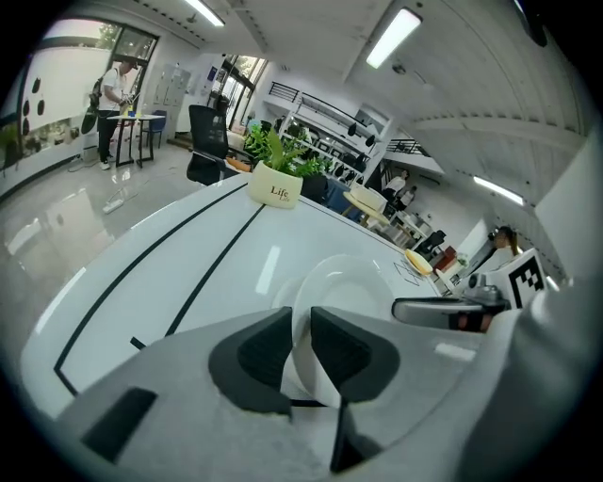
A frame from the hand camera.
The real-world distance between the desk @ column 226, row 259 and the held plate @ column 348, row 287 is approximately 14.6 cm.
Of the pair point column 317, row 177 and the held plate @ column 348, row 287, the one farther out is point column 317, row 177.
The desk @ column 226, row 259 has a depth from the camera of 16.2 cm.
Point column 298, row 178 and point column 317, row 177 are 171.1 cm apart.
Of point column 210, row 136 and point column 378, row 226, the one in front from the camera's view is point column 210, row 136.
The depth of point column 178, row 269 is 12.1 cm.
